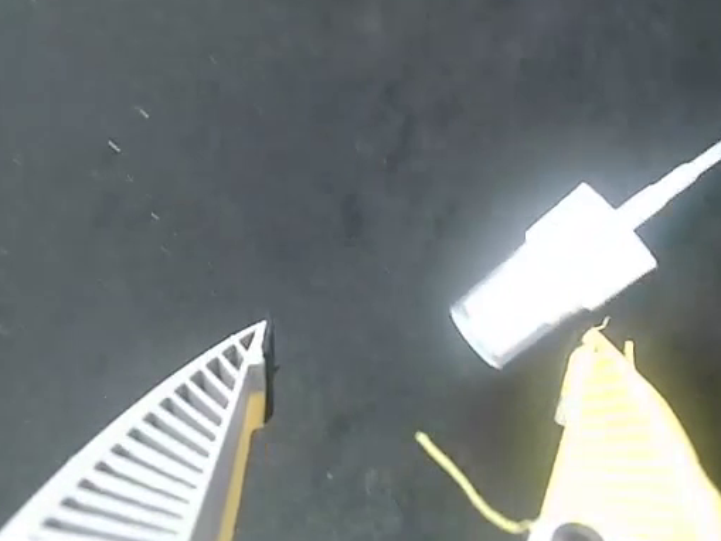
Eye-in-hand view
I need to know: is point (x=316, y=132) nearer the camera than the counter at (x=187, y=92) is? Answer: yep
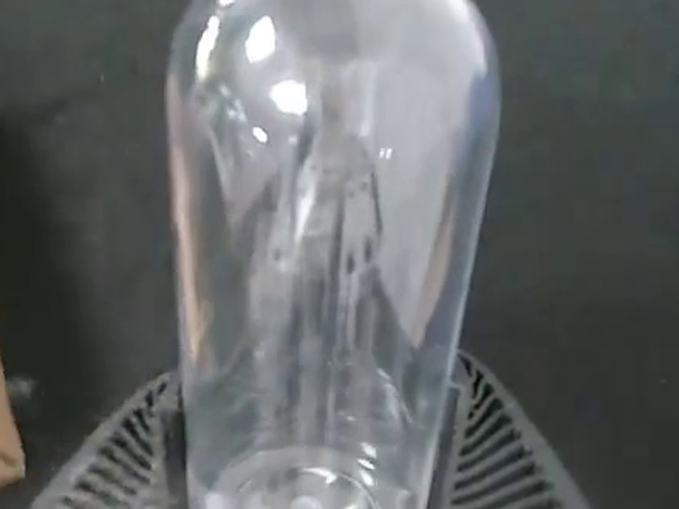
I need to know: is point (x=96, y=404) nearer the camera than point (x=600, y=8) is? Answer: yep
